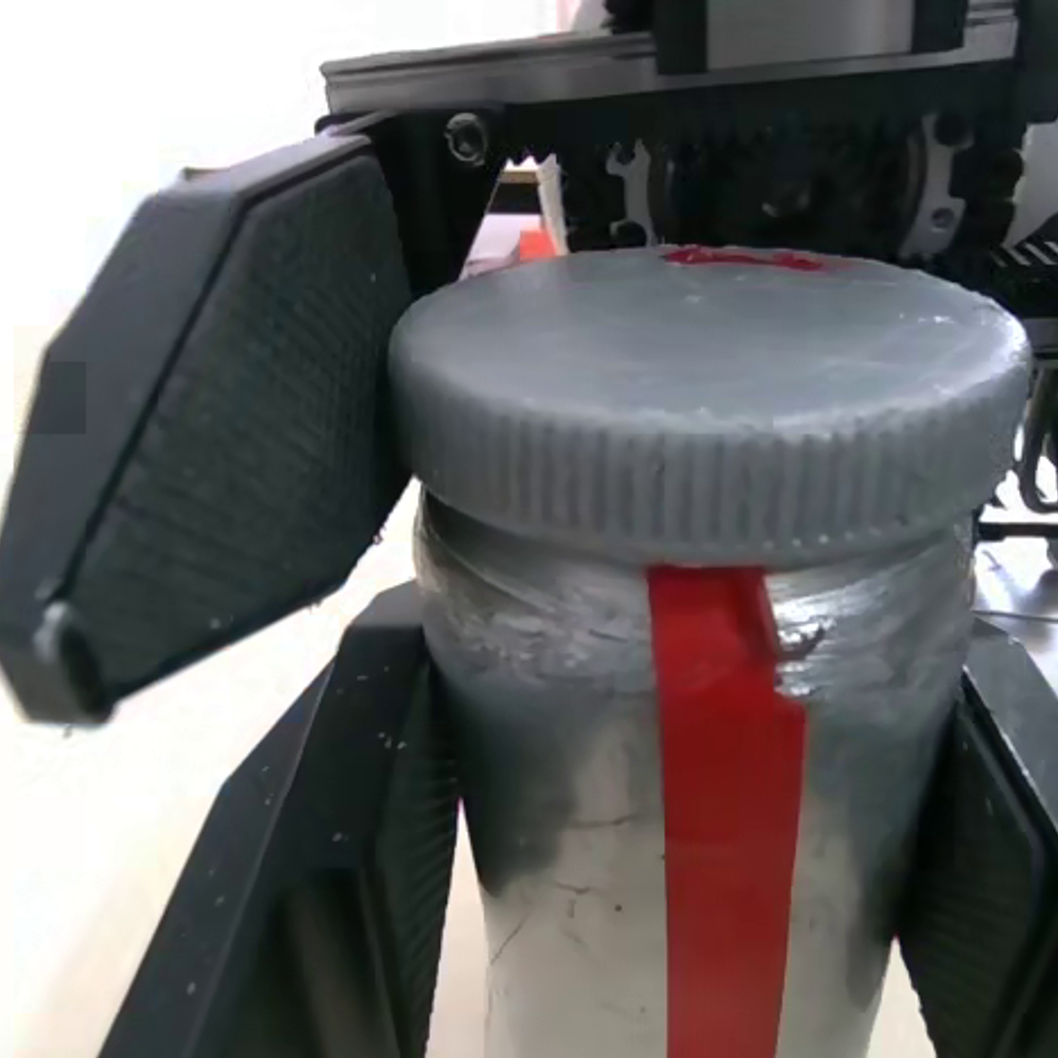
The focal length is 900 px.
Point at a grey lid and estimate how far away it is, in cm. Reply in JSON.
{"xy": [645, 405], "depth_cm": 5.5}
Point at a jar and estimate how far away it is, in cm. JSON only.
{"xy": [706, 469], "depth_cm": 5.3}
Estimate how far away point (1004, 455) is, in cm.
6.1
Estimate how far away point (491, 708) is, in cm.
6.6
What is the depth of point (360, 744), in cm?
6.5
